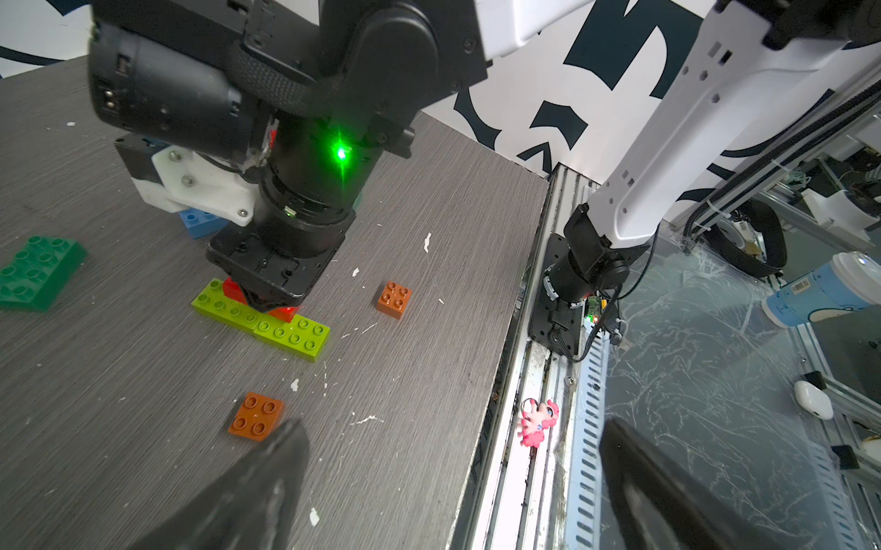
Q1. The orange-brown brick at (261, 409) or the blue brick at (203, 224): which one is nearer the fingertips?
A1. The orange-brown brick

